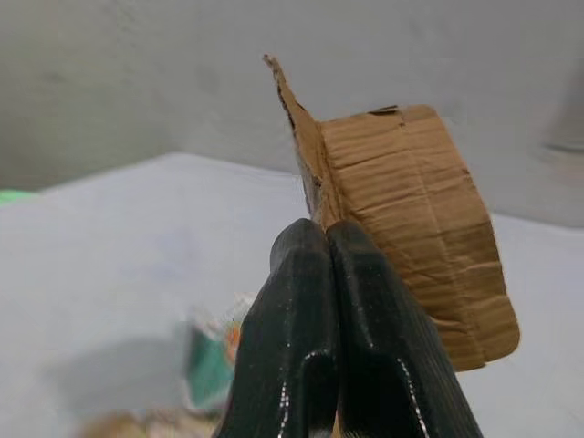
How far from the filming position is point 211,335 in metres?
0.266

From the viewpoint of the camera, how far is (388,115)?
0.176 metres

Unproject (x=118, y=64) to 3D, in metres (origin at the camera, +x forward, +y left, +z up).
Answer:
(0.826, 0.392, 0.335)

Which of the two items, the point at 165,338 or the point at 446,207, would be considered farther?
the point at 165,338

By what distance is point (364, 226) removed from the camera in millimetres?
150

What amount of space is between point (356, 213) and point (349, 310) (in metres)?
0.090

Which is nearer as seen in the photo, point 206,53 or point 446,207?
point 446,207

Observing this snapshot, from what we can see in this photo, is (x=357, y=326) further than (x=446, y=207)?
No

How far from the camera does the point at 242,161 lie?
0.835 m

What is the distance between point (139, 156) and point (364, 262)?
2.934 ft

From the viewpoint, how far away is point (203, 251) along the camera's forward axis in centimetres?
39.4

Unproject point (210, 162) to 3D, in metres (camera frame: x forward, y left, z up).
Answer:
(0.819, 0.183, 0.113)

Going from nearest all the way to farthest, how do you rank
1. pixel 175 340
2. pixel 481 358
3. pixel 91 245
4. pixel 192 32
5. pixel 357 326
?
pixel 357 326 < pixel 481 358 < pixel 175 340 < pixel 91 245 < pixel 192 32

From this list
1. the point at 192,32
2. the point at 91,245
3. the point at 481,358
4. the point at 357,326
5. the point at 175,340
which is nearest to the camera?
the point at 357,326

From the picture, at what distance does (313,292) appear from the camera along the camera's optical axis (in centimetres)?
6.3

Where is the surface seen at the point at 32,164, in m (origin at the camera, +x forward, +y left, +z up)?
(0.974, 0.688, 0.129)

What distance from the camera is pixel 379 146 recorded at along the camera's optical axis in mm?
166

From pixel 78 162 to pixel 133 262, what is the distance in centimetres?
70.1

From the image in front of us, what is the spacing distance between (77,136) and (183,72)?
323 mm

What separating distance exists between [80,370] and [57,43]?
879 millimetres

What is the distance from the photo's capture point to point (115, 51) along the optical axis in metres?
0.821

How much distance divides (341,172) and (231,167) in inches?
26.76

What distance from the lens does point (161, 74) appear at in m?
0.818
